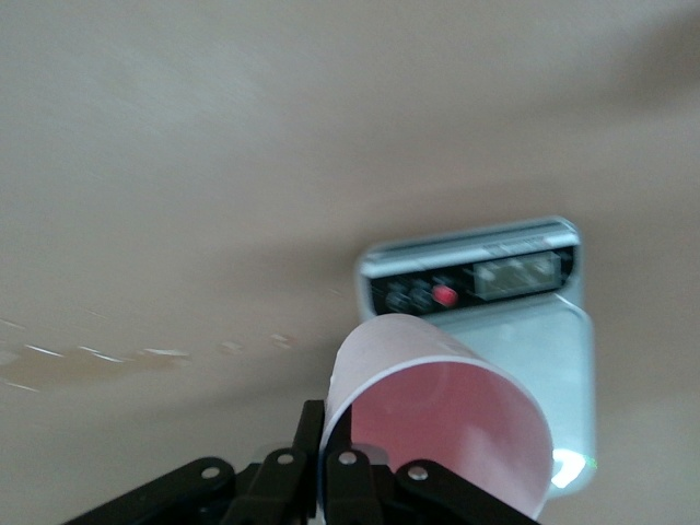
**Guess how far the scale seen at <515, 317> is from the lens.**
276 mm.

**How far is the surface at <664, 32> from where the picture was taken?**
269 mm.

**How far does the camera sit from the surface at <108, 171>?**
It's roughly 244 mm from the lens.

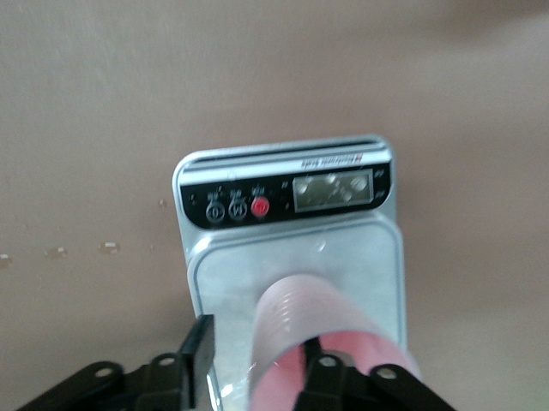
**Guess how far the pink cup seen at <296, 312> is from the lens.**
166 mm.

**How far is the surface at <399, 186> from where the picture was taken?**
251 mm.

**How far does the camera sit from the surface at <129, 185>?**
It's roughly 221 mm from the lens.

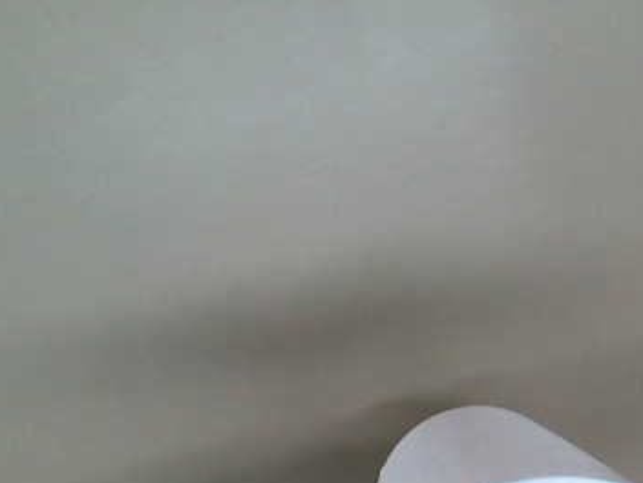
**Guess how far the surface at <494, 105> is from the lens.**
257 mm.

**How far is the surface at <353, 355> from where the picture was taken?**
265 mm.

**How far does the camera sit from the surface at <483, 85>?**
It's roughly 257 mm from the lens.

